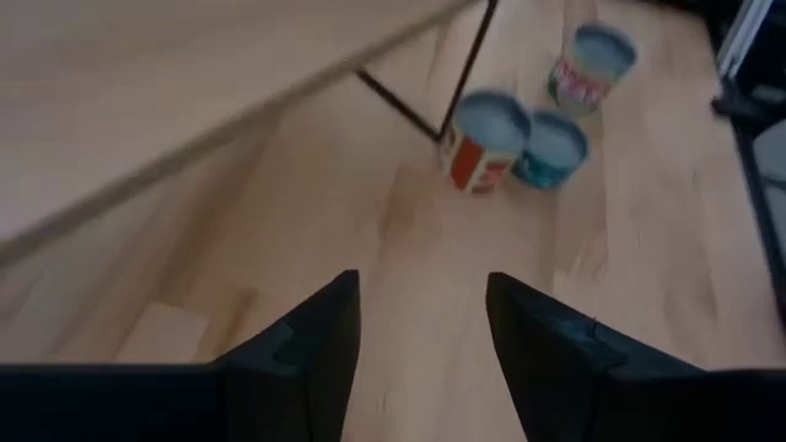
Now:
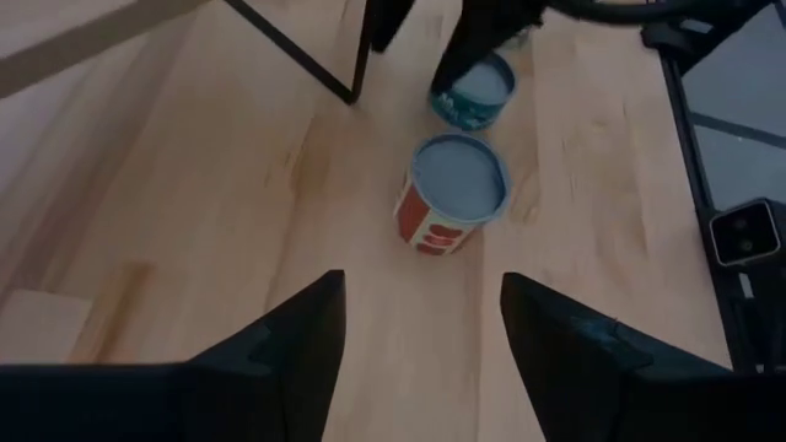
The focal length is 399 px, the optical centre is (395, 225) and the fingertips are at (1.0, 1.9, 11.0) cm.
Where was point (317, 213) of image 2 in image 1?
[401, 256]
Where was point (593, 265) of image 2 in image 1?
[662, 328]
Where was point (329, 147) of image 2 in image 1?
[415, 194]
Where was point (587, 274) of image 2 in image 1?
[655, 335]
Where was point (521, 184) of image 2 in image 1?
[590, 243]
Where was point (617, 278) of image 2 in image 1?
[686, 342]
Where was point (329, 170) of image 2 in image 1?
[414, 216]
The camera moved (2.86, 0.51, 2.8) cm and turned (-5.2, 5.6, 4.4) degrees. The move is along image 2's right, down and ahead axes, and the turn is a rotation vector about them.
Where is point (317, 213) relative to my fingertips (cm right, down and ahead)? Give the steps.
Same point in image 1: (401, 256)
Lens distortion: small
Without the rotation = (401, 256) rotated by (5.2, -5.6, -4.4) degrees = (363, 221)
Disparity in x = 363 - 317 = 46 px
Pixels from centre = 363 - 395 = -32 px
Depth = (focal length * move right - pixels from centre * move ahead) / disparity = (399 * 2.86 - (-32) * 2.8) / 46 = (1141.14 - (-89.6)) / 46 = 1230.74 / 46 = 26.8 cm
Right of the camera = (x - centre x) * depth / focal length = (317 - 395) * 26.8 / 399 = -5.2 cm
Down from the camera = (y - centre y) * depth / focal length = (213 - 225) * 26.8 / 399 = -0.8 cm
From the fingertips = (right, down, depth) - fingertips = (-5.2, -0.8, 26.8) - (1.0, 1.9, 11.0) = (-6.2, -2.7, 15.8) cm
If I closed now, would that point be between the fingertips? no
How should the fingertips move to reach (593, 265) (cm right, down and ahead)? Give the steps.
Same point in image 1: (662, 328)
Lens distortion: small, but there's too little parallax to triangulate reliably
Depth by eye ~ 29.9 cm
Right of the camera ~ 15.0 cm
Down from the camera ~ 3.1 cm
From the fingertips = (right, down, depth) - fingertips = (15.0, 3.1, 29.9) - (1.0, 1.9, 11.0) = (14.0, 1.2, 18.9) cm
If I closed now, would that point be between the fingertips? no
